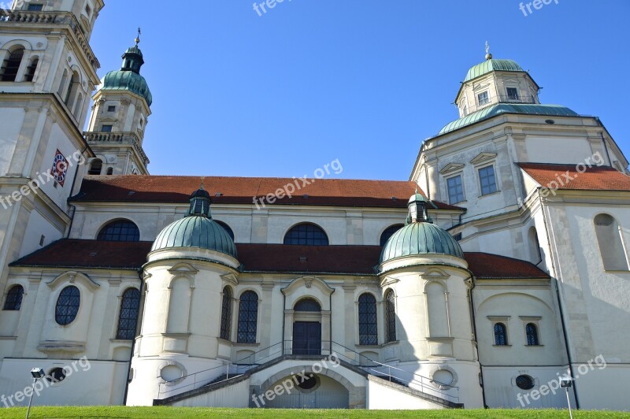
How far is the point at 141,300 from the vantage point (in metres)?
22.8

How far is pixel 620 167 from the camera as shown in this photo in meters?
30.2

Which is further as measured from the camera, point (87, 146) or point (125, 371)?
point (87, 146)

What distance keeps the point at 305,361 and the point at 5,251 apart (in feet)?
49.0

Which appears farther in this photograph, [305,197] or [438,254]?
[305,197]

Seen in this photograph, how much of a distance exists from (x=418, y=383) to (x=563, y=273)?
9113 mm

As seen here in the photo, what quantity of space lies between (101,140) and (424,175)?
27174mm

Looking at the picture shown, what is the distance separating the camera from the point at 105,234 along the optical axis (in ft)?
93.3

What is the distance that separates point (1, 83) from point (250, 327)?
1949cm

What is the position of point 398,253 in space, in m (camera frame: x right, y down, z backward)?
(3.86, 2.03, -22.70)

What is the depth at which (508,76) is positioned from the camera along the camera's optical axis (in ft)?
113

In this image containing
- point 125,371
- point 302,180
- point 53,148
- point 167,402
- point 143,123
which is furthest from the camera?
point 143,123

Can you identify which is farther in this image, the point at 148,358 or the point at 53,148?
the point at 53,148

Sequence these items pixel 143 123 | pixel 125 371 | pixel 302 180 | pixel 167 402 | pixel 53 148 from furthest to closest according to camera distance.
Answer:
1. pixel 143 123
2. pixel 302 180
3. pixel 53 148
4. pixel 125 371
5. pixel 167 402

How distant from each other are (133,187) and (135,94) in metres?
16.6

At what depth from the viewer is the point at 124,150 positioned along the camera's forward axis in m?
40.9

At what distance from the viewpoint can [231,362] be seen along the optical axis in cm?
2195

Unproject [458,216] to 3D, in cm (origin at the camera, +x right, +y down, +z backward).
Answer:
(852, 44, -2897)

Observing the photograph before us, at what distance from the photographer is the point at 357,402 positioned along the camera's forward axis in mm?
19516

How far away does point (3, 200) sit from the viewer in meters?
23.7

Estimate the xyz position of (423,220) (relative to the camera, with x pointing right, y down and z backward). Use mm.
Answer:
(5491, 579, -24766)

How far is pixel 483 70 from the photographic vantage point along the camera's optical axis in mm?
35219

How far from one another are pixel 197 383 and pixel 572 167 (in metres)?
23.6
